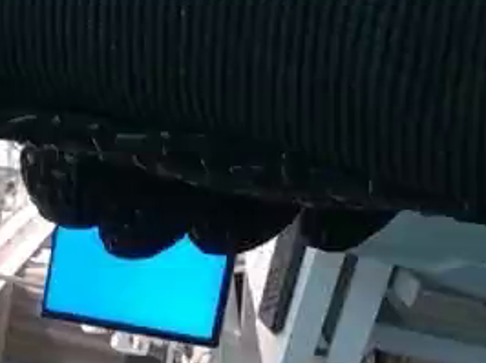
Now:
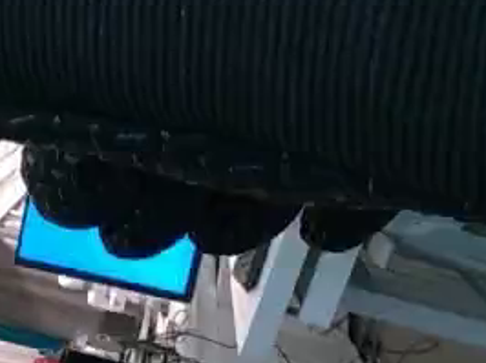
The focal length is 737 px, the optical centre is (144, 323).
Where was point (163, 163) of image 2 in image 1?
on the gripper
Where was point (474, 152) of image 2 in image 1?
on the gripper
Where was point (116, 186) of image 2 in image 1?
moved
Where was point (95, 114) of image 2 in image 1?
on the gripper
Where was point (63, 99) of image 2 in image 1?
on the gripper
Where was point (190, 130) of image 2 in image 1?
on the gripper
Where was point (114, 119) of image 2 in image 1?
on the gripper
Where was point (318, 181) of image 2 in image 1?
on the gripper
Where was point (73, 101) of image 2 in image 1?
on the gripper
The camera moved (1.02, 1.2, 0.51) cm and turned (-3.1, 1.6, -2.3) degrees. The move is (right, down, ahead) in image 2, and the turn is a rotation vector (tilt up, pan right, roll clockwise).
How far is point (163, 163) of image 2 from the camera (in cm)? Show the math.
Same point in image 1: it moves with the camera, so can't triangulate
Depth by eye ~ 7.8 cm
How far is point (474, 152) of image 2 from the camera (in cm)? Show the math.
Same point in image 1: it moves with the camera, so can't triangulate
Depth by eye ~ 6.1 cm
